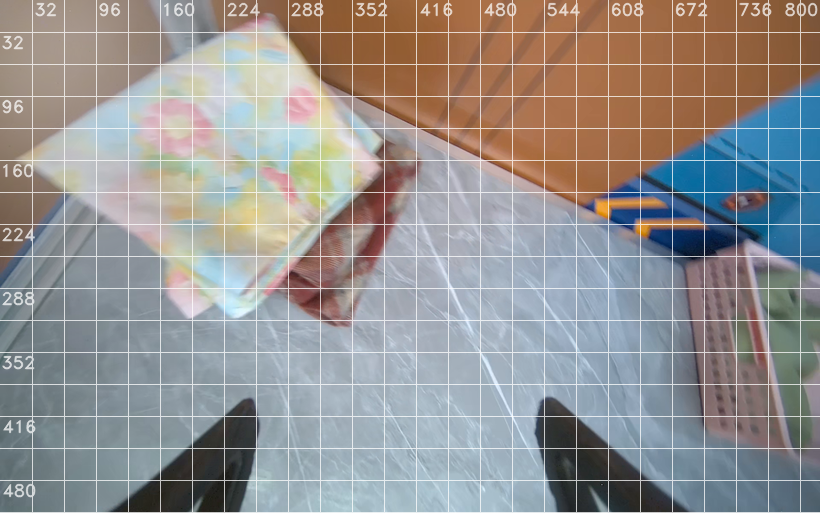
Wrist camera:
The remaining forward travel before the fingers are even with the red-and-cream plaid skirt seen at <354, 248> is 194 mm.
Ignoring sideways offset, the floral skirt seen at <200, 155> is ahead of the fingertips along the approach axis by 188 mm.
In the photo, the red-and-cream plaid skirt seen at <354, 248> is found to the left of the gripper.
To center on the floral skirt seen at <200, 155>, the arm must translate left.
